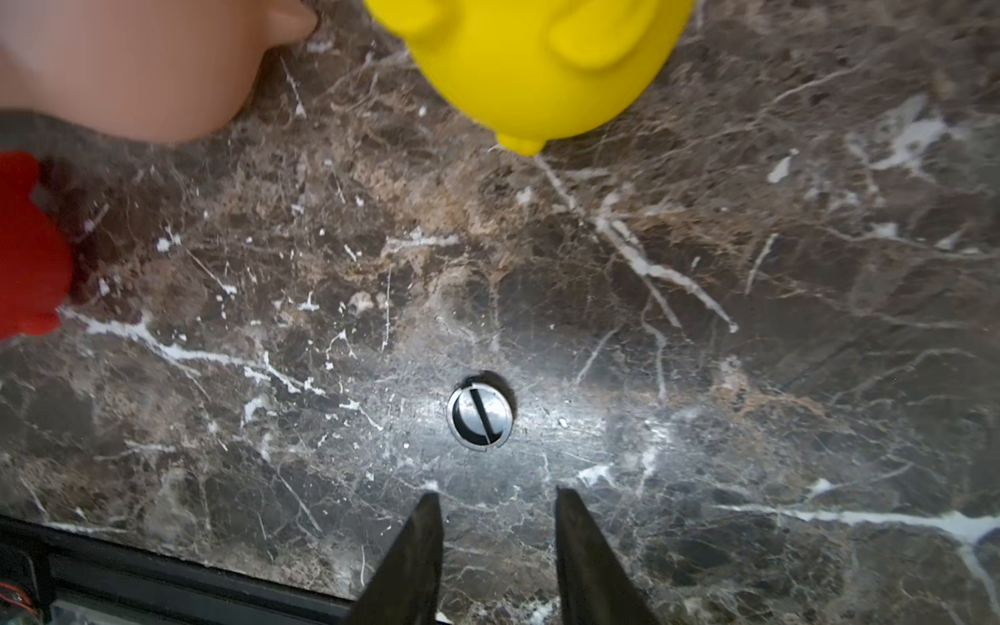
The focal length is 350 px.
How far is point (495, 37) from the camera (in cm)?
9.1
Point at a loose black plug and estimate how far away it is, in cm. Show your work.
Location: (480, 410)
Opposite edges: (447, 422), (515, 401)
Apparent size = √((515 − 447)² + (422 − 401)²) = 71 px
Physical size ≈ 4.0 cm
Distance = focal length × physical size / apparent size = 350 × 4.0 / 71 = 19.7 cm
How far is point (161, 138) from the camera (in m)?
0.163
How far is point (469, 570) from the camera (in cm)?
21.4
